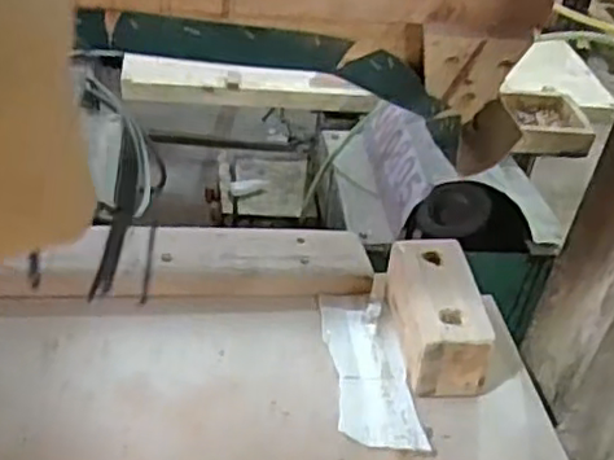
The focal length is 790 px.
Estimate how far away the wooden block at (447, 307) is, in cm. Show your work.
Edge pixels: (420, 240), (462, 396)
Physical span ≈ 15.6 cm
Apparent span = √((462 - 420)² + (396 - 240)²) = 162 px
Depth = focal length × physical span / apparent span = 790 × 15.6 / 162 = 76.1 cm
